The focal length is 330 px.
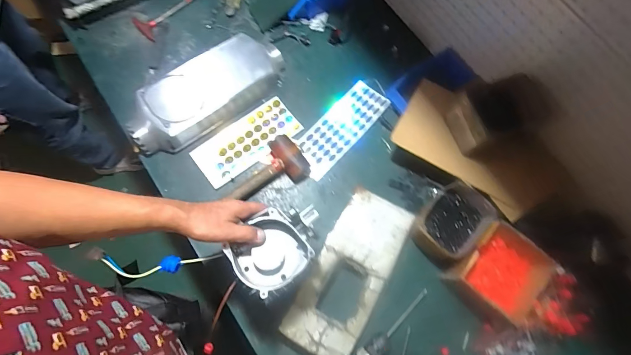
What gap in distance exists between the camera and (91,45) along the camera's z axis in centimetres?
82.3

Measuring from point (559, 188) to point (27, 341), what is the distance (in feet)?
2.669

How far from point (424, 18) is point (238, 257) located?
0.706 meters

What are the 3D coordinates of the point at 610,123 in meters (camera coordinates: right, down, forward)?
(0.514, -0.094, 0.582)

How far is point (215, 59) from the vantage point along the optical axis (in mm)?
748

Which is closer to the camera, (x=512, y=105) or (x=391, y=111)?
(x=512, y=105)

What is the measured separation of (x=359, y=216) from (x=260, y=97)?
36.5cm

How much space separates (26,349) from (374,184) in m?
0.644

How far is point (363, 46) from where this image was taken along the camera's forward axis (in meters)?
0.860

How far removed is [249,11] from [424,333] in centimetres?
86.5

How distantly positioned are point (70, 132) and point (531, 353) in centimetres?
133.6

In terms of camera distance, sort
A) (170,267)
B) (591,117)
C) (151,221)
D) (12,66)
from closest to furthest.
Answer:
(151,221) → (170,267) → (591,117) → (12,66)

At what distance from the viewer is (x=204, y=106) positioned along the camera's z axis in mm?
702

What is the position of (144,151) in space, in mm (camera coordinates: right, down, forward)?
(-375, -58, 732)

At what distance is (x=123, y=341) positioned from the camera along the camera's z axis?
318 mm

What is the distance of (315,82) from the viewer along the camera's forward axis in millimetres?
842

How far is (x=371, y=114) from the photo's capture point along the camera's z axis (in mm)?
815

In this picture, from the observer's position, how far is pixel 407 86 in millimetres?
823

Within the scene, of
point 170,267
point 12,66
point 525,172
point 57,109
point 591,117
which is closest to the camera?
point 170,267

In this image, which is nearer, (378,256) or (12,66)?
(378,256)

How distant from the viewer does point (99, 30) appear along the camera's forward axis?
2.708ft

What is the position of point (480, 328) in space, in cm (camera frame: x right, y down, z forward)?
(34.0, 31.1, 68.6)

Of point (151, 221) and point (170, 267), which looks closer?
point (151, 221)
